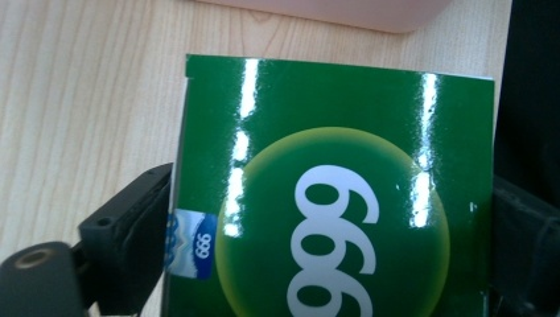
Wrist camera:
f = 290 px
Prompt: Could you estimate how far the glossy green box at (330,132) is from the camera in cm? Number only.
Response: 6.2

Prompt: From the camera's point of view, is point (119,218) or point (41,110) farther away?
Response: point (41,110)

Prompt: hey which is further back, point (266,284) or point (546,152)
Response: point (546,152)

Prompt: quick q: point (276,217) under 10 cm from the cam? Yes or no?
Response: yes

Prompt: Check which of point (78,194) and point (439,106) is farther from the camera.
Response: point (78,194)

